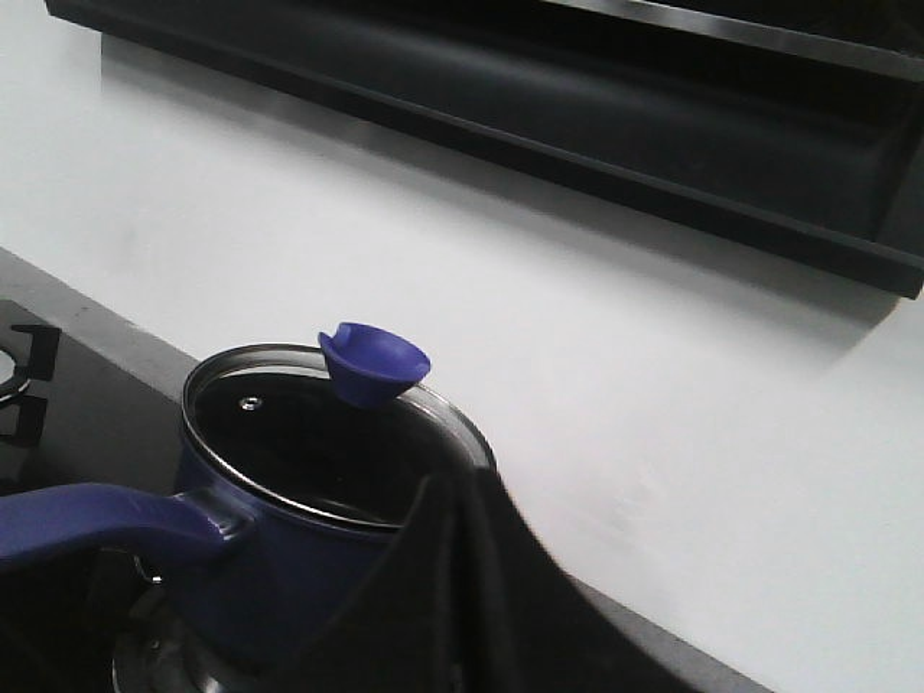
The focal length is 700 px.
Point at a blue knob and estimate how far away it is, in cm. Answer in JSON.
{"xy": [373, 361], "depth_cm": 39.1}
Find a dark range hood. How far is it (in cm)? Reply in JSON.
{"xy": [578, 116], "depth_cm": 52.9}
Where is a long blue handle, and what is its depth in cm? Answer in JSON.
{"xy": [103, 523], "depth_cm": 24.7}
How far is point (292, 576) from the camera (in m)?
0.314
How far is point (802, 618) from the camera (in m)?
0.533
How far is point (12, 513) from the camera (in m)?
0.227
